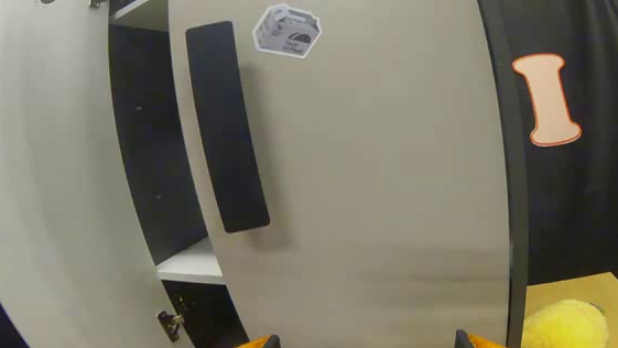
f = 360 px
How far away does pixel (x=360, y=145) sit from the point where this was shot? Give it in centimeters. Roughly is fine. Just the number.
26
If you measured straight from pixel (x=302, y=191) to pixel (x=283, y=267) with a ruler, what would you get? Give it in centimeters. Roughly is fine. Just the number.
7
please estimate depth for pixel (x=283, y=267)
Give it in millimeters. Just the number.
270
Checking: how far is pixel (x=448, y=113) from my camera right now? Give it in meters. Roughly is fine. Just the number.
0.26
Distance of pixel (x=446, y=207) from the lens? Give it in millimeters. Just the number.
271
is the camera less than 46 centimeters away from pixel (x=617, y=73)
nope
